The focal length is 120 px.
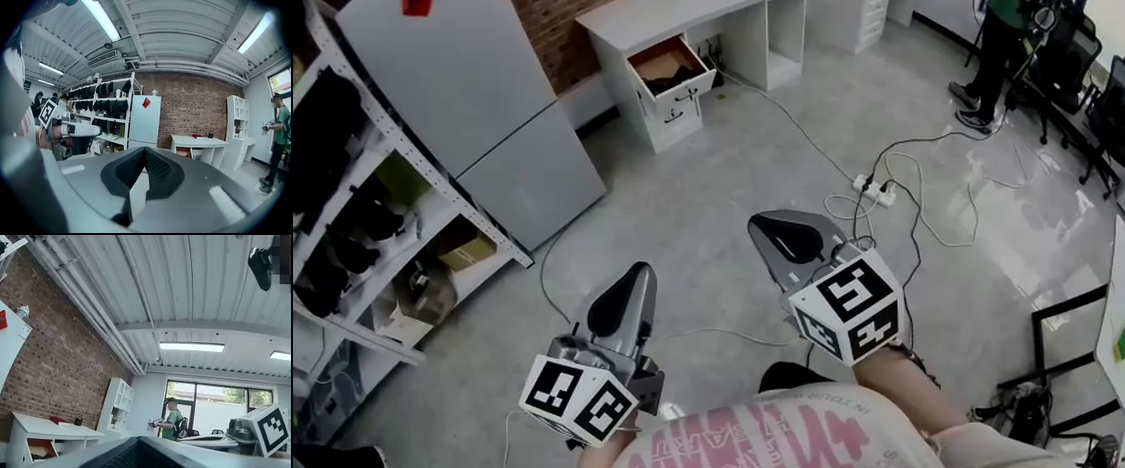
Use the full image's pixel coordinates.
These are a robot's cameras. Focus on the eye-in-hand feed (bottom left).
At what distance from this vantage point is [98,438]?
1417 mm

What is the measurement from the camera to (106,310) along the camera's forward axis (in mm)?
2451

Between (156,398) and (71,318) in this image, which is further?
(156,398)

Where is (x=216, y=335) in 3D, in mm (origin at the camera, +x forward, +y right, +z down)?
(2419, 1472, -378)

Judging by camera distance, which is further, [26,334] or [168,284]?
[168,284]

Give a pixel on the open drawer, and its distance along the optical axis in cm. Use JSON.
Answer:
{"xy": [38, 449], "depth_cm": 68.4}

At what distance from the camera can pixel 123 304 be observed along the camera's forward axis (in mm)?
2265

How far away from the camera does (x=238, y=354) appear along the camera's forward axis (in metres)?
2.68

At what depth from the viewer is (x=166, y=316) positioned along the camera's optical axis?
233.0cm

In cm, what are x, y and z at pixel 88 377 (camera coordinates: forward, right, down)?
(215.3, -110.8, 47.1)

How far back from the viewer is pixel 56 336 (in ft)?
5.14

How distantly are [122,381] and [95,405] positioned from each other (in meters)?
0.84

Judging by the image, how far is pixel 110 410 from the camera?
7.603ft

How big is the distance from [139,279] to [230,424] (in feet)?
6.61

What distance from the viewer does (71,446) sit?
1218 millimetres

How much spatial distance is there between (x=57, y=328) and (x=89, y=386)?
1208 millimetres

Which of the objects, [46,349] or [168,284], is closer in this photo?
[46,349]

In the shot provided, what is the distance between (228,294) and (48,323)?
265.0cm
